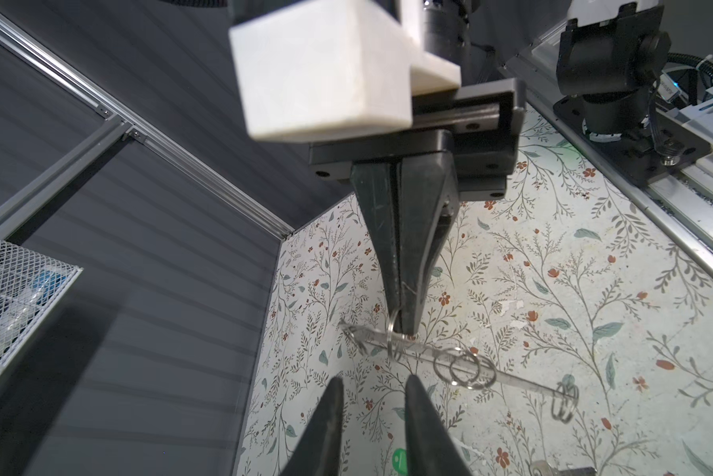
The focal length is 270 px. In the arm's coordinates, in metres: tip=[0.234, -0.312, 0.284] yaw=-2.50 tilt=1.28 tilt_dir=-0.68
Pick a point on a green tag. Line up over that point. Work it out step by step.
Green tag: pixel (398, 456)
Going straight down, the gripper lands at: (548, 451)
Gap right in the image ~ -0.168 m
Gap up in the image ~ 0.006 m
Image right, in the arm's axes = (cos(yaw), sin(yaw)) = (cos(-2.50), sin(-2.50)) = (-0.801, -0.598)
Image up, in the arm's axes = (-sin(yaw), cos(yaw)) = (0.598, -0.801)
Move = gap right * image right + gap up * image up = -0.168 * (-0.801, -0.598) + 0.006 * (0.598, -0.801) = (0.138, 0.096) m
Goal = tip + move = (0.234, -0.312) + (0.138, 0.096) = (0.372, -0.216) m
Length of the move = sqrt(0.138**2 + 0.096**2) = 0.168 m
Already lined up (within 0.02 m)? 0.168 >= 0.02, so no
